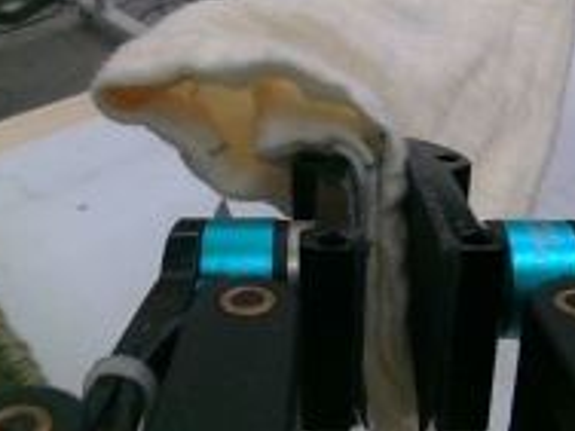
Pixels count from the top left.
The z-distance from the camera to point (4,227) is 0.401 m.
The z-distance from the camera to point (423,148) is 0.110 m.
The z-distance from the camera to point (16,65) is 1.901 m.
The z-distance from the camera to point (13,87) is 1.811 m.
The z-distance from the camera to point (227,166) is 0.136 m.
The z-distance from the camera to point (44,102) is 1.756 m.
